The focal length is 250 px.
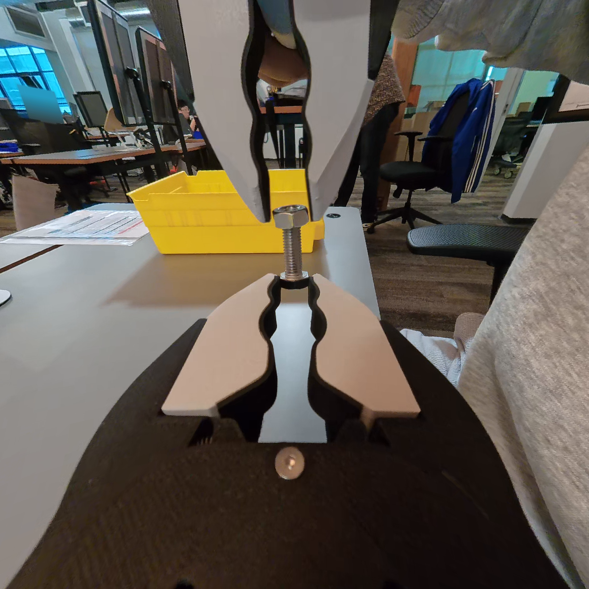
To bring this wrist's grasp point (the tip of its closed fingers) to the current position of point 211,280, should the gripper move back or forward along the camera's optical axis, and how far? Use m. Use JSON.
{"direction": "forward", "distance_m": 0.218}

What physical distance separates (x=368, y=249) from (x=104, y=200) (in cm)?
377.9

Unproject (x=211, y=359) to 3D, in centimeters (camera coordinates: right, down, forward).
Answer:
(-2.6, 2.0, 7.8)

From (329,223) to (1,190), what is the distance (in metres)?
5.328

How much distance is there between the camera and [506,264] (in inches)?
14.11

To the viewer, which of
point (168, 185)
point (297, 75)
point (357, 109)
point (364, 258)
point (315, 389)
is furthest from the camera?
point (168, 185)

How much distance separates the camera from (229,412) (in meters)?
0.065

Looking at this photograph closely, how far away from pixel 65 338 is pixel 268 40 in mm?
328

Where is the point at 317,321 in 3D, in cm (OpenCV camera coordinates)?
(0.9, 1.1, 9.9)

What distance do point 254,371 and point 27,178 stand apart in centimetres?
294.9

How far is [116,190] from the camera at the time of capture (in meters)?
4.139

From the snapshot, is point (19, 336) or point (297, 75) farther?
point (19, 336)

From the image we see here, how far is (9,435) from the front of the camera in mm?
184

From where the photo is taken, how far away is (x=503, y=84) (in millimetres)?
2872

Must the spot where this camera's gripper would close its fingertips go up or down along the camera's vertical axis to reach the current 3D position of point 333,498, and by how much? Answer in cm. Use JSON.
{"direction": "down", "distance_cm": 4.6}

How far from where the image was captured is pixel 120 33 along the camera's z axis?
33.41 inches

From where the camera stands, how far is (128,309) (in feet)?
1.012

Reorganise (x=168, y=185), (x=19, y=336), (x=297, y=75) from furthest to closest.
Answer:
1. (x=168, y=185)
2. (x=19, y=336)
3. (x=297, y=75)

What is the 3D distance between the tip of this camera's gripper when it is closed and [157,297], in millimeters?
260

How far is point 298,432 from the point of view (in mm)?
182

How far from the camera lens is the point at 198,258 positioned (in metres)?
0.419

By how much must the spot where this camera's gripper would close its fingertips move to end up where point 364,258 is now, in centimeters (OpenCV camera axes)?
(11.6, -5.0, 26.2)

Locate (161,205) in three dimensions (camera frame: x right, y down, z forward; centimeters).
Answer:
(-19.8, -13.3, 36.9)

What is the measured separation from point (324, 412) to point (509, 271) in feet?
0.619

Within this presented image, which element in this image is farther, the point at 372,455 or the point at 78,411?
the point at 78,411

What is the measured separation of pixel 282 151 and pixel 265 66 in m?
1.881
